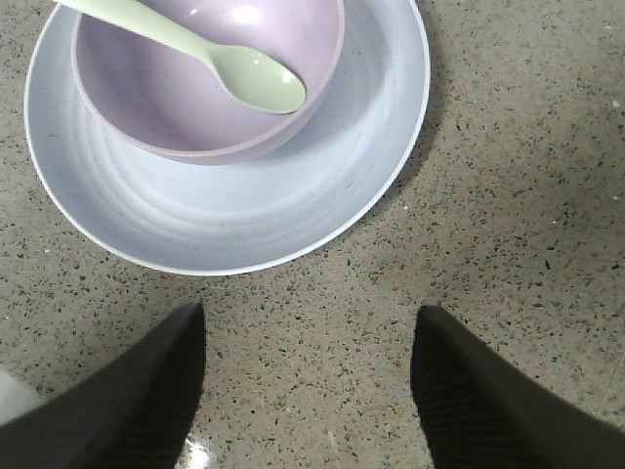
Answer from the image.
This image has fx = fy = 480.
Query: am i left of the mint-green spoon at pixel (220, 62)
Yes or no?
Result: no
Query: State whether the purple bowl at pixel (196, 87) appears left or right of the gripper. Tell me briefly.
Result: Should be left.
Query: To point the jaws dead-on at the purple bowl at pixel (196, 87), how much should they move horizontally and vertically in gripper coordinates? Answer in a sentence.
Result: To line the gripper up with the purple bowl at pixel (196, 87) in its own frame, it should move 0.066 meters left and 0.040 meters up.
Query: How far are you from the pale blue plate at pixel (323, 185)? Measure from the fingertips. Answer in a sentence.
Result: The fingertips are 0.149 meters from the pale blue plate at pixel (323, 185).
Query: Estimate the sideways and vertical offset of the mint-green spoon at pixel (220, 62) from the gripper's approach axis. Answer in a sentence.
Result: The alignment correction needed for the mint-green spoon at pixel (220, 62) in the gripper's frame is 0.047 meters left and 0.056 meters up.
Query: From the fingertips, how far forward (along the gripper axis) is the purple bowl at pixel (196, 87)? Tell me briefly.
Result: The purple bowl at pixel (196, 87): 0.194 meters.
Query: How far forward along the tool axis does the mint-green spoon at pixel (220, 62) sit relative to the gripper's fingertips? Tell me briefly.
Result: 0.170 meters along the approach axis.
